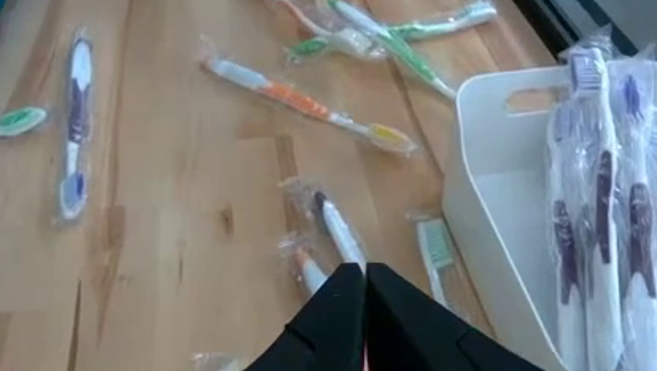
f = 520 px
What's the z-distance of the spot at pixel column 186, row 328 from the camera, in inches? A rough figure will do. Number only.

11

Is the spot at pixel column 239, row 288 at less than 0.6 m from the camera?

yes

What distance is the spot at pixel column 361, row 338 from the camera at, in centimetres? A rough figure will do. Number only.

7

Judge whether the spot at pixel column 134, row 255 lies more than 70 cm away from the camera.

no

